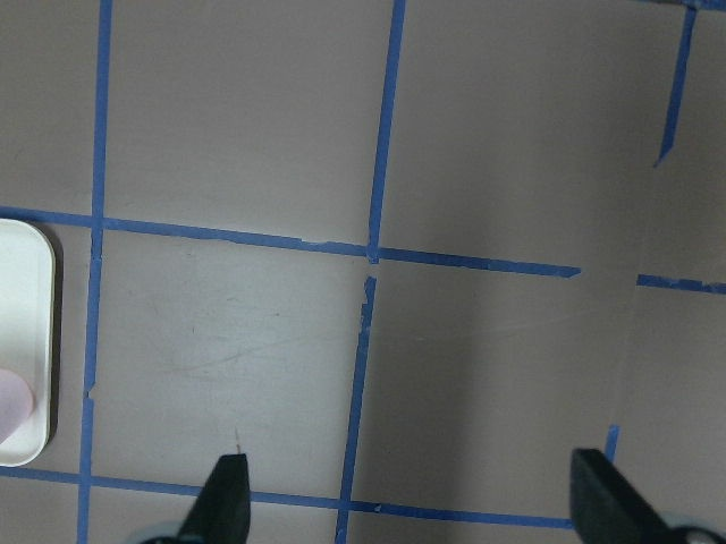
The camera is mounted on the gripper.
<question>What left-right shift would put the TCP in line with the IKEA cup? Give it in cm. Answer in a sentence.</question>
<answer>Centering the tool tip on the IKEA cup calls for a sideways translation of 31.6 cm left.</answer>
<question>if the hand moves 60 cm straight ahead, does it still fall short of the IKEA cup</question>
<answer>no</answer>
